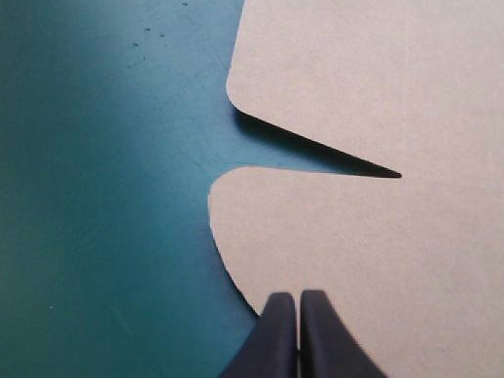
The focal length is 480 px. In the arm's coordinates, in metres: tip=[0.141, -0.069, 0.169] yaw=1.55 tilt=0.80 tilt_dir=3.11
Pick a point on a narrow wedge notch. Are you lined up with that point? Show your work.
Narrow wedge notch: pixel (327, 153)
Where the gripper would land, going straight down: (296, 369)
Error right in the picture ~ 0.019 m
Error up in the picture ~ 0.108 m
Picture right, in the arm's axes = (cos(yaw), sin(yaw)) = (cos(1.55), sin(1.55)) = (0.021, 1.000)
Picture up, in the arm's axes = (-sin(yaw), cos(yaw)) = (-1.000, 0.021)
Move = error right * picture right + error up * picture up = 0.019 * (0.021, 1.000) + 0.108 * (-1.000, 0.021) = (-0.108, 0.021) m
Target = tip + move = (0.141, -0.069) + (-0.108, 0.021) = (0.033, -0.048) m
Length of the move = sqrt((-0.108)**2 + 0.021**2) = 0.110 m
Lined up (within 0.02 m)? 0.110 >= 0.02, so no
